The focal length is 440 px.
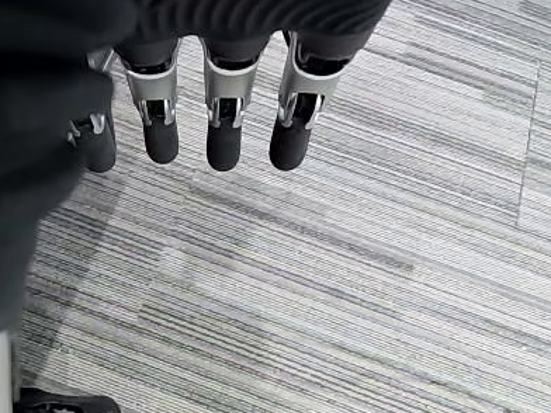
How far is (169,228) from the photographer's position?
22.95 inches

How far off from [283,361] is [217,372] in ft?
0.282

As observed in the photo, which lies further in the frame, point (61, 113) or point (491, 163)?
point (491, 163)

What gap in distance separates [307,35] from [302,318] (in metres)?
0.525

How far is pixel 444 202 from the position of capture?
69.6 cm

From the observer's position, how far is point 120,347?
20.59 inches

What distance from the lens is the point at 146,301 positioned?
54.7 cm

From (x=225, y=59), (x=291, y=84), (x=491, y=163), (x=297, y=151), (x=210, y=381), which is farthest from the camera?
(x=491, y=163)

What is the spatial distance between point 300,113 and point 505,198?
645 millimetres

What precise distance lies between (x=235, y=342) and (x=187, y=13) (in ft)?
1.723

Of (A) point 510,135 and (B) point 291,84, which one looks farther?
(A) point 510,135

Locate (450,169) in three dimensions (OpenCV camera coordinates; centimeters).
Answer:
(25.0, -5.3, 71.7)

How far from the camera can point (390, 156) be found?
698 mm

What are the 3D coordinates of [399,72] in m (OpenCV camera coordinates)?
(0.185, -0.206, 0.747)

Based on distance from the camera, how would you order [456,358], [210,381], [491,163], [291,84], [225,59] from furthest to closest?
[491,163] > [456,358] > [210,381] > [291,84] > [225,59]

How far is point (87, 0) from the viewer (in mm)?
52

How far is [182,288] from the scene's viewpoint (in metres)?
0.563

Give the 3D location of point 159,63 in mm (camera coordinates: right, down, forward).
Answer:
(-34, -41, 126)

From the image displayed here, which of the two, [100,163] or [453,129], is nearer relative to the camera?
[100,163]

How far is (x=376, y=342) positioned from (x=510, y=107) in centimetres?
43.6

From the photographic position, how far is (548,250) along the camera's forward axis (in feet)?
2.333

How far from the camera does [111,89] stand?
0.219ft

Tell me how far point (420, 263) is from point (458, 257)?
0.057 metres
